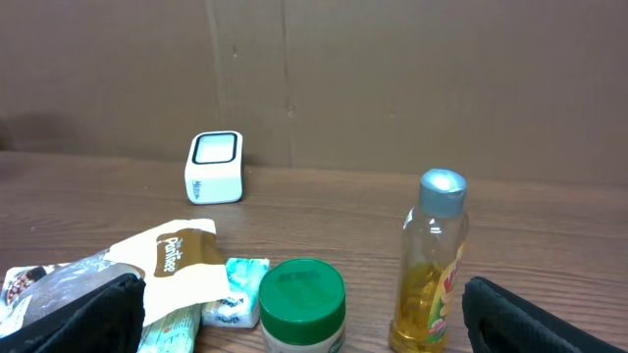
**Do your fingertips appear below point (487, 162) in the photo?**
yep

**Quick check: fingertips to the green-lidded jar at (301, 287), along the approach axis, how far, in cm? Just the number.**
10.6

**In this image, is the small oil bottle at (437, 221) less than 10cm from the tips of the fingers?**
nope

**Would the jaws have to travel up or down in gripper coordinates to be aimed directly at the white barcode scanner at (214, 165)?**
down

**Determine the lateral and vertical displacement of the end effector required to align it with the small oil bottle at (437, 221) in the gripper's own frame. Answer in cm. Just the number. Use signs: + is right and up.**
8.7, -5.0

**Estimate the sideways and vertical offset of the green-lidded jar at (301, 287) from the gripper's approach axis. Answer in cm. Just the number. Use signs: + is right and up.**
-0.8, -10.1

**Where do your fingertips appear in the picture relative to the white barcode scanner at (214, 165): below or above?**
below

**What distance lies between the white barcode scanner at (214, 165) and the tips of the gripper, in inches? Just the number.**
17.7

